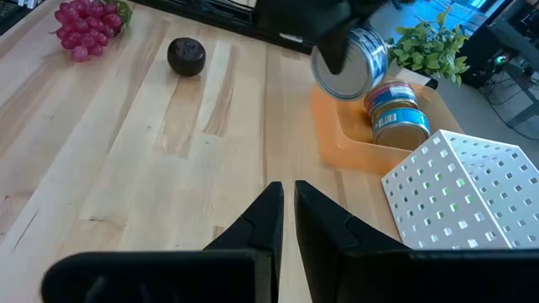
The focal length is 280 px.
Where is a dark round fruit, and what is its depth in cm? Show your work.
Pixel: (186, 53)
Endpoints: (186, 38), (186, 76)
Size in pixels = 76 − 38 = 38 px
True size ≈ 5.5 cm
Distance = focal length × true size / size in pixels = 280 × 5.5 / 38 = 40.5 cm
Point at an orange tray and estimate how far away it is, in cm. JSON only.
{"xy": [349, 151], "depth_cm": 37.6}
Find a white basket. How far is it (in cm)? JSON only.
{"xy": [461, 188], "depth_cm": 29.6}
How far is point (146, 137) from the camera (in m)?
0.34
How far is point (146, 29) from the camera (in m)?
0.47
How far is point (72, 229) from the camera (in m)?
0.25
